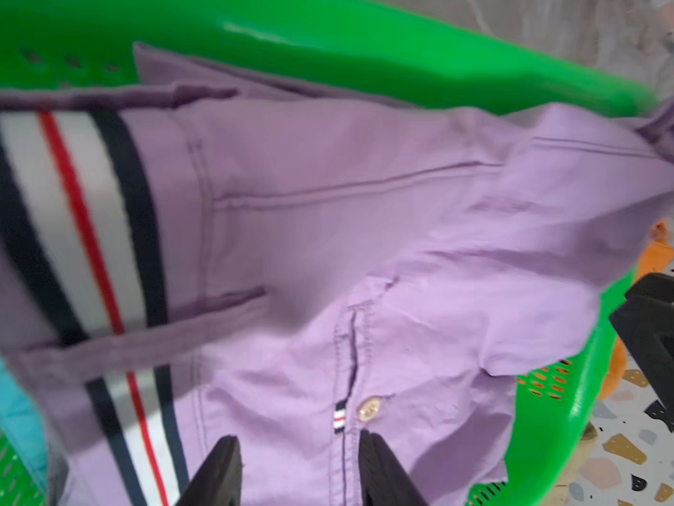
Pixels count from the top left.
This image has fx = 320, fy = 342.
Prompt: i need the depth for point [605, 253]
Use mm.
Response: Close to 167 millimeters.

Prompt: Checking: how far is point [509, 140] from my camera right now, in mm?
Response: About 119 millimeters from the camera.

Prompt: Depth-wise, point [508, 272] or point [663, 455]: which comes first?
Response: Point [508, 272].

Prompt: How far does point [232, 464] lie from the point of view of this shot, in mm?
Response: The camera is 79 millimeters from point [232, 464].

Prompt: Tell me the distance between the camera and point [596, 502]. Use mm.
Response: The depth is 632 millimeters.

